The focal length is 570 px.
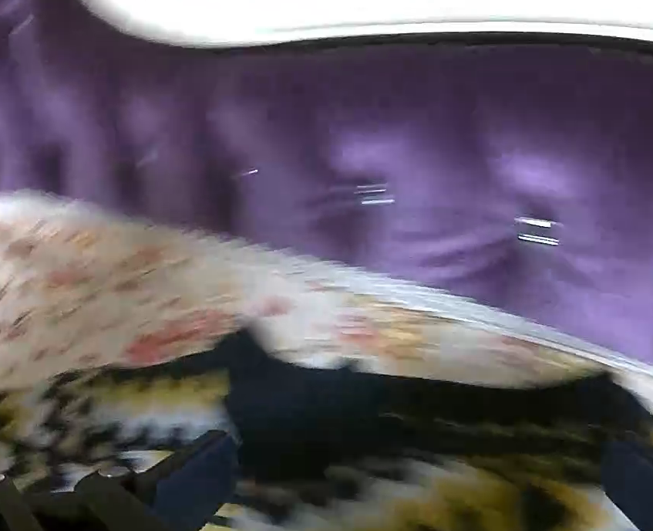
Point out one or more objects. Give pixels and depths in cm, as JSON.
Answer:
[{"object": "sweater", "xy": [384, 479], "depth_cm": 19.9}]

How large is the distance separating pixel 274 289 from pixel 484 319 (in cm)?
11.1

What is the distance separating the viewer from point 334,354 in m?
0.262

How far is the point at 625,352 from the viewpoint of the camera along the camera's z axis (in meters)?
0.245

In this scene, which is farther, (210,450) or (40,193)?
(40,193)

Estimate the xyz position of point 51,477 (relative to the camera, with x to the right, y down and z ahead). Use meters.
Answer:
(-0.115, 0.082, 0.204)

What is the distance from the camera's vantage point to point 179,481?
10.2 centimetres

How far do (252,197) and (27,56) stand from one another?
0.830 feet

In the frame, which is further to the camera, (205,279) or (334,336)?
(205,279)

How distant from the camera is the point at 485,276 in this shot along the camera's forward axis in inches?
10.88

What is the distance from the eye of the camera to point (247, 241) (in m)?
0.359

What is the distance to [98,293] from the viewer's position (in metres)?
0.323

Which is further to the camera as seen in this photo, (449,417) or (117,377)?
(117,377)

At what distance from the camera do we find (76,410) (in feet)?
0.783

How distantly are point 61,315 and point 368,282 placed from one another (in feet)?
0.583

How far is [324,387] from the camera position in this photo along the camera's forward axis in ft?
0.800

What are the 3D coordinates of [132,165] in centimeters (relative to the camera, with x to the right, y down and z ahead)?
(-14.1, -7.3, 39.6)

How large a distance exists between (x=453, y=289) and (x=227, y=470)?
0.621 ft
